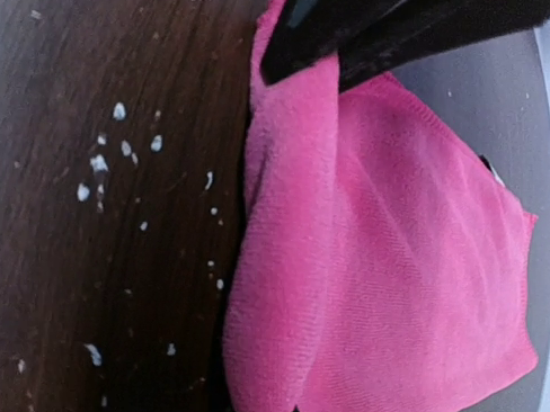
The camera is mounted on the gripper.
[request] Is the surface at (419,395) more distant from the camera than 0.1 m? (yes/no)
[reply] yes
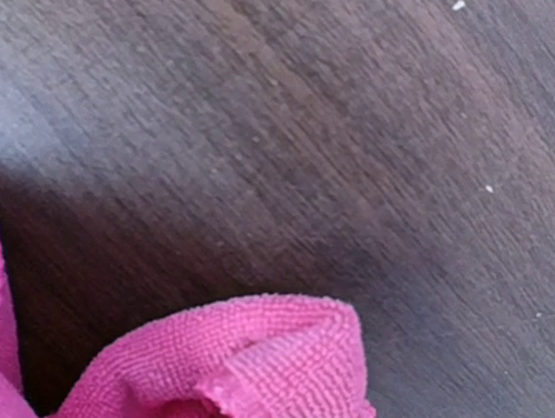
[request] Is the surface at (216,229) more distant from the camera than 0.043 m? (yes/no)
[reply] yes
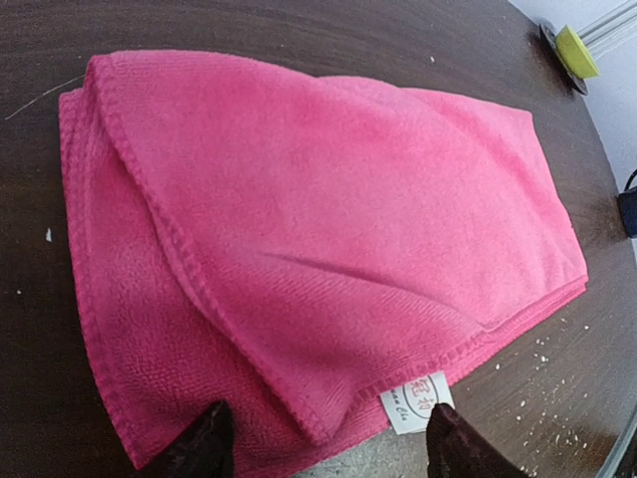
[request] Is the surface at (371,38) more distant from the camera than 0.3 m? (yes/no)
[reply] no
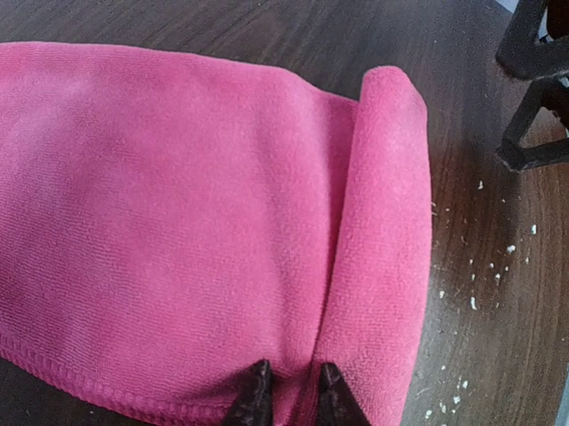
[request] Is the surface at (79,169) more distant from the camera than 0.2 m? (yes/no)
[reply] no
